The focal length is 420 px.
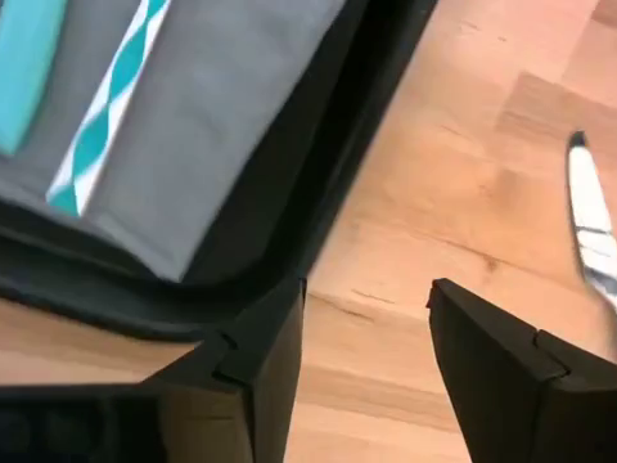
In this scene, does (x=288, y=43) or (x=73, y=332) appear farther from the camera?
(x=73, y=332)

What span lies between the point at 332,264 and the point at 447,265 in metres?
0.063

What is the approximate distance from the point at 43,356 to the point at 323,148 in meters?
0.180

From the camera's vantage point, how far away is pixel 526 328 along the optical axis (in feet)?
0.245

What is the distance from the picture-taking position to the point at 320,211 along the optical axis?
190mm

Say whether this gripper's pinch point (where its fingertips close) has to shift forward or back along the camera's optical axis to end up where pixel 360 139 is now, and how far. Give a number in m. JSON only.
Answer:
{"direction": "forward", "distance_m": 0.073}

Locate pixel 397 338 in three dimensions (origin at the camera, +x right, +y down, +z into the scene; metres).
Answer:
(0.051, 0.060, 0.233)

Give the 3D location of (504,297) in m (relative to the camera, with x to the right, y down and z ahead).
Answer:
(0.110, 0.037, 0.228)

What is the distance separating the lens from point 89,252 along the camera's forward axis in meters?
0.205

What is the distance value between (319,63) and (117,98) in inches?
3.28

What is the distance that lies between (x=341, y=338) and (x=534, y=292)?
0.370 ft

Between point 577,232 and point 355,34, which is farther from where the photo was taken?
point 577,232

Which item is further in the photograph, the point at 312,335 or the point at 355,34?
the point at 312,335

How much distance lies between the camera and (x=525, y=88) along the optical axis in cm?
19.4

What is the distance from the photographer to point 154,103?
17.6 centimetres

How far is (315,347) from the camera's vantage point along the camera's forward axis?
0.229 metres

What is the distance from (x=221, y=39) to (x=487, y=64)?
120 mm

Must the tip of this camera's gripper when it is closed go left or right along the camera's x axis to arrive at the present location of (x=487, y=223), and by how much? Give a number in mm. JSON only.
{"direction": "right", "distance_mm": 78}

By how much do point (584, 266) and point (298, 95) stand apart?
17.8 cm

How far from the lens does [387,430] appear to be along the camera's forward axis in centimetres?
25.9

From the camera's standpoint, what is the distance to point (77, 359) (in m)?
0.226

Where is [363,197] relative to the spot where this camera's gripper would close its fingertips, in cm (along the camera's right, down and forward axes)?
(0.9, -3.4, 9.3)

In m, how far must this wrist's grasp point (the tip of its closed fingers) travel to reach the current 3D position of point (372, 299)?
0.115

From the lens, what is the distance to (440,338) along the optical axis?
9.7 centimetres

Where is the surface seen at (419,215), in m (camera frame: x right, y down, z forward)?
(0.056, -0.008, 0.208)
